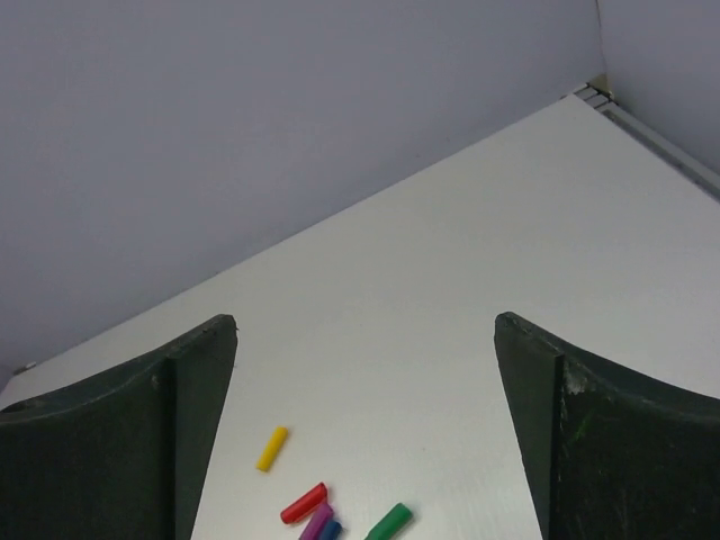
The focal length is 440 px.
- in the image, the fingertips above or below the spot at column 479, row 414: Above.
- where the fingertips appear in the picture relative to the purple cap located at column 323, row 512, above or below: Above.
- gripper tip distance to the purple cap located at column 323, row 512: 24.8 centimeters.
